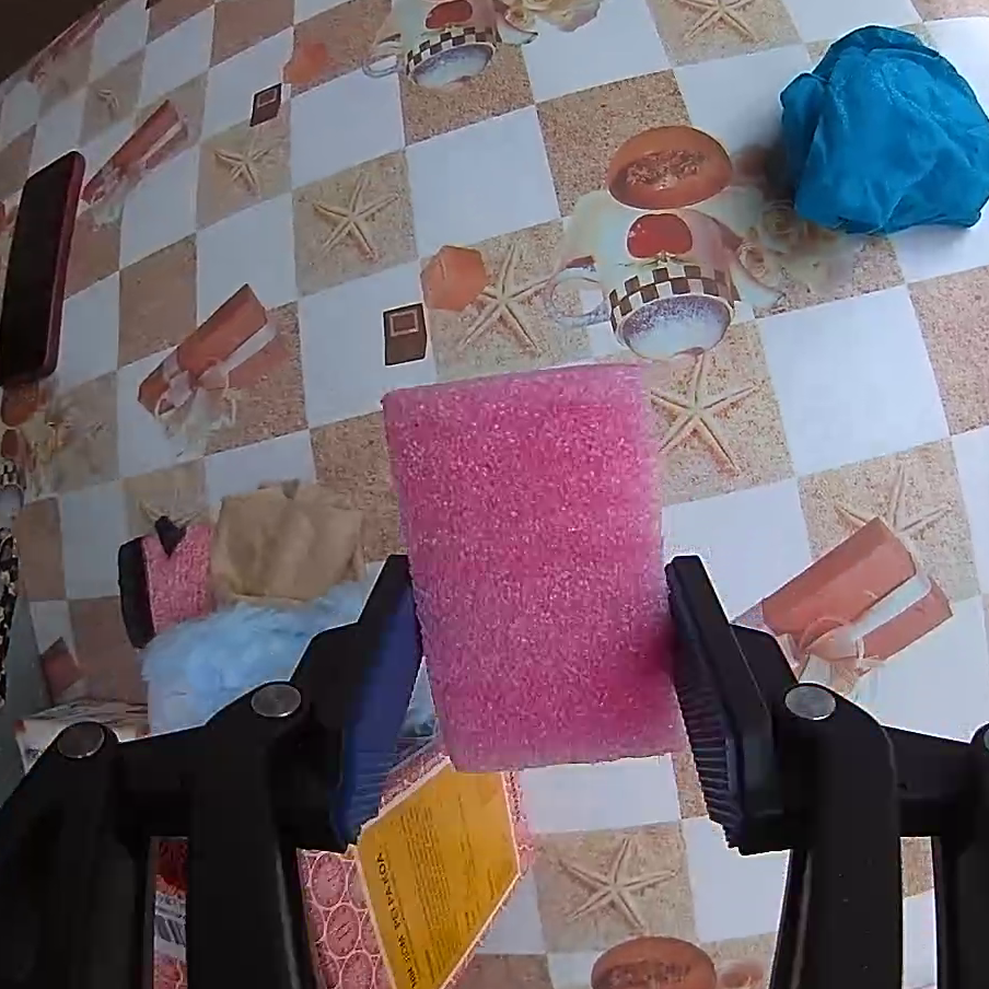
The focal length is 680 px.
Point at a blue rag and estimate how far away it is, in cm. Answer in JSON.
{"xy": [886, 138], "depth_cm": 20.2}
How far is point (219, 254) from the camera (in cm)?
32.6
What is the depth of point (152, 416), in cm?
31.9
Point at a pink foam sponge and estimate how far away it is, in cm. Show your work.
Position in the image: (527, 479)
Edges: (415, 586), (661, 553)
Span in the image = sqrt((661 - 415)^2 + (586 - 553)^2) = 248 px
Physical span: about 4.1 cm
Distance = focal length * physical span / span in the image = 680 * 4.1 / 248 = 11.2 cm
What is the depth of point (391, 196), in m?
0.305
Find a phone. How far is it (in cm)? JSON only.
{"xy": [30, 326], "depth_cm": 35.0}
